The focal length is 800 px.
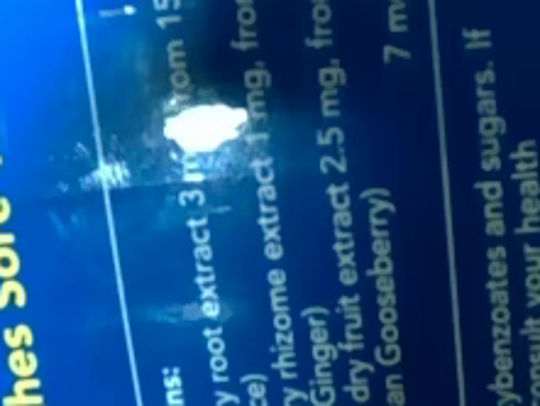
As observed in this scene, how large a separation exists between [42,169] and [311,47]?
0.80 inches

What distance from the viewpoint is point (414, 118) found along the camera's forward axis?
0.171ft

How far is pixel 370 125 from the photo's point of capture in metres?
0.05

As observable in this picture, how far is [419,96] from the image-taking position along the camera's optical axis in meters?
0.05

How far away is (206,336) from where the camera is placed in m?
0.06

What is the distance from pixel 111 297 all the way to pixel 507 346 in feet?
0.09

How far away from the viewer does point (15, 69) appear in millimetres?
55

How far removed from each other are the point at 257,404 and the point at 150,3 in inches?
1.14

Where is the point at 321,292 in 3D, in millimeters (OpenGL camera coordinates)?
(4, -6, -56)

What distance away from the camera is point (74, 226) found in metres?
0.06

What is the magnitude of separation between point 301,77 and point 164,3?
1.0 cm

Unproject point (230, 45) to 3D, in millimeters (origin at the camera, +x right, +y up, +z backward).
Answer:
(-2, 10, -53)

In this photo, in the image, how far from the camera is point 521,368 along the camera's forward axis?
5.5 cm

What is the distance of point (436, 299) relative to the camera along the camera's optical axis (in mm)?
55

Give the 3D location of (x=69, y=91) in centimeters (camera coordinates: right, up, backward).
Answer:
(-1.3, 0.8, -5.5)

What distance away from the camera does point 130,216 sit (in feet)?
0.18
